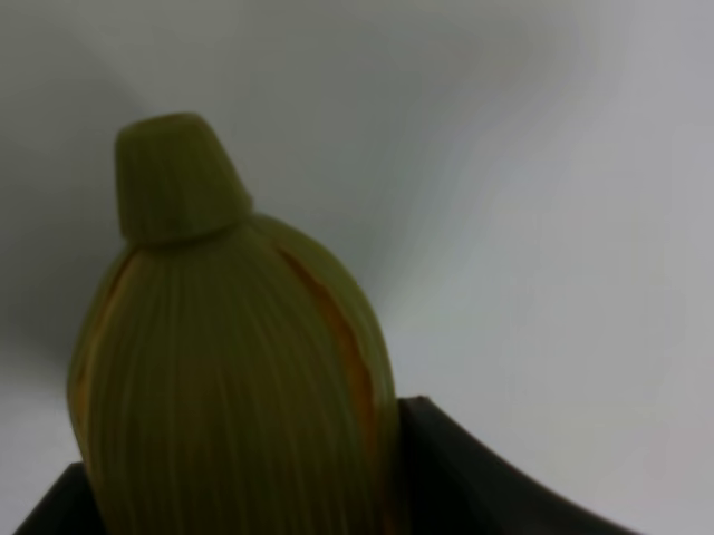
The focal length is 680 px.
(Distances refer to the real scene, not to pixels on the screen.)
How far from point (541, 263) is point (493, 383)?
3.3 cm

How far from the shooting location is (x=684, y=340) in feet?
0.601

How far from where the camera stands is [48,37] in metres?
0.130

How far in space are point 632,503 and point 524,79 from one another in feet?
0.399

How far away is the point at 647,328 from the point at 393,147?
85 mm

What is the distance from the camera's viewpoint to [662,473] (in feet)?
0.631

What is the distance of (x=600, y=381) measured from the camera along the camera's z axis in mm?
180

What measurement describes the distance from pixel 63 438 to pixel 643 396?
0.476ft

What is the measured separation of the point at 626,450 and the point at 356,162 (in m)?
0.111

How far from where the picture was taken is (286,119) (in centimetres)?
14.3

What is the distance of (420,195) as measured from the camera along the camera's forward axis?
15.5 centimetres

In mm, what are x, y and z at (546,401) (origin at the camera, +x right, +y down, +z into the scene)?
(49, 35, 178)

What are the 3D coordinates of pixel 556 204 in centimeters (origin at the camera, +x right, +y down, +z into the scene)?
(4.7, -1.5, 16.5)

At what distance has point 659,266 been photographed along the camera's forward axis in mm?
176

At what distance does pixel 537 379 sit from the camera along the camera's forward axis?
0.577 feet

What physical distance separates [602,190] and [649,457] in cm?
7.8

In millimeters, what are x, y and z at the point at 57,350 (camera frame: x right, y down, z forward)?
(-64, 17, 145)

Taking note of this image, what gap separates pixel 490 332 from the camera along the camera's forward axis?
0.555 feet
